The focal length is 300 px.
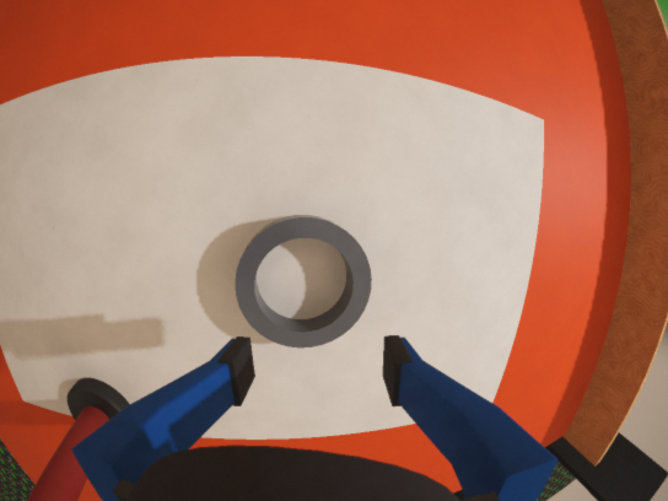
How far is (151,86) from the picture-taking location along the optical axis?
0.187 m

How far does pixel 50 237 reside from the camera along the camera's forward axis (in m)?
0.190

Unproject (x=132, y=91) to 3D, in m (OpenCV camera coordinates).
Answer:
(-0.170, -0.135, 0.184)

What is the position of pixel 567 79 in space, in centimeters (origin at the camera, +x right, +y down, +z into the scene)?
(30.5, -22.8, 25.6)

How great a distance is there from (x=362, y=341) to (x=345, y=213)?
0.121 meters

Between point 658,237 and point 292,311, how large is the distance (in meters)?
0.570

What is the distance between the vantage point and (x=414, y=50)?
0.221 metres

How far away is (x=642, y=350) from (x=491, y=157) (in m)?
0.467

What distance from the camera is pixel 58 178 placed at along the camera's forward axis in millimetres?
182

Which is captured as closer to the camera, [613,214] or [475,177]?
[475,177]

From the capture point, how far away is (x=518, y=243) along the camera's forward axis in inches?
11.14

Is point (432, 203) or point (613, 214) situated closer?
point (432, 203)

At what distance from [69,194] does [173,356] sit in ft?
0.594

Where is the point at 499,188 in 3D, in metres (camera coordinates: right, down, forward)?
(0.167, -0.064, 0.264)

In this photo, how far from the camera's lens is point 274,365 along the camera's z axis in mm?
258

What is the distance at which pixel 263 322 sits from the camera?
22.2cm

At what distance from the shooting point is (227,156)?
0.701 ft

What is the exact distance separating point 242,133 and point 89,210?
6.08 inches

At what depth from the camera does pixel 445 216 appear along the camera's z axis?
0.848ft

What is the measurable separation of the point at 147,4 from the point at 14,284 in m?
0.316
